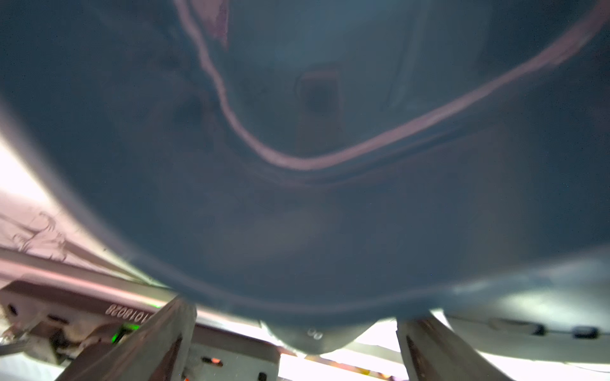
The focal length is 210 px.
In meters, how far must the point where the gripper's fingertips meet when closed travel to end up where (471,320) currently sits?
0.081

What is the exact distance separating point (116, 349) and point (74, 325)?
5.39 inches

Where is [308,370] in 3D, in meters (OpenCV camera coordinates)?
(0.009, 0.120, 0.149)

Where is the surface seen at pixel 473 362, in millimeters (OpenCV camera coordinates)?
(51, 46, 60)

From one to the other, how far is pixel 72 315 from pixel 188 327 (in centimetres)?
12.0

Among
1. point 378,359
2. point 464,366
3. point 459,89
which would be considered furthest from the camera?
point 378,359

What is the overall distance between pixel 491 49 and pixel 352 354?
6.45 inches

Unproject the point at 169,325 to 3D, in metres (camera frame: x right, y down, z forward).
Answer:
(-0.045, 0.046, 0.076)

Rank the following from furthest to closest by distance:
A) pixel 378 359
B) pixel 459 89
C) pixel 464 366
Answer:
pixel 378 359, pixel 459 89, pixel 464 366

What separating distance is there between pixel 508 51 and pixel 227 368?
0.689 ft

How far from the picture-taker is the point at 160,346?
72 mm

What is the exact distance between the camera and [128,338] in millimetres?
66

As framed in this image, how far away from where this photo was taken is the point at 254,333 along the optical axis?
0.467ft

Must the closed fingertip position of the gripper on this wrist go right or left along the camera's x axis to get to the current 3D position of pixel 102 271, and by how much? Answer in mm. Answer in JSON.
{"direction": "left", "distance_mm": 128}

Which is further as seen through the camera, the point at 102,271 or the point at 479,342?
the point at 102,271

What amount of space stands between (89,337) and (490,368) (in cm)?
21.8

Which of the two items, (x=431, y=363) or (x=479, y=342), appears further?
(x=479, y=342)

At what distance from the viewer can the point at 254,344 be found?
0.141 metres

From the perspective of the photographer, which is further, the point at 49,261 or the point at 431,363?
the point at 49,261

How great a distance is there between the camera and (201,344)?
0.137m

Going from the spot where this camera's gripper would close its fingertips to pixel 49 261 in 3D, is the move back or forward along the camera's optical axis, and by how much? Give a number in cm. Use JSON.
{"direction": "forward", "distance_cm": 5.0}

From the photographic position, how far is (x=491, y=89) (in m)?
0.081

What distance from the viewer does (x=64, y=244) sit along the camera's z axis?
13.8 centimetres

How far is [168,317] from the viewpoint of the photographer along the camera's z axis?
0.253 ft

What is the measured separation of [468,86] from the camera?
82 millimetres

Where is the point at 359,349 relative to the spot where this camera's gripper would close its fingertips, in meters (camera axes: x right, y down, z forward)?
(0.041, 0.048, 0.042)

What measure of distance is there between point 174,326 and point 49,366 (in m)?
0.167
